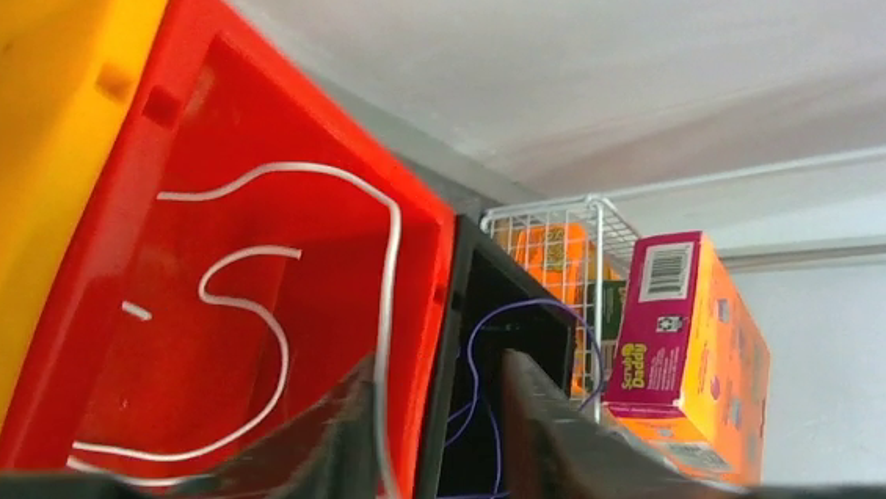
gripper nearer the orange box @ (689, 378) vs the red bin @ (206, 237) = red bin
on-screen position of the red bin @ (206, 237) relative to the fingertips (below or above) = above
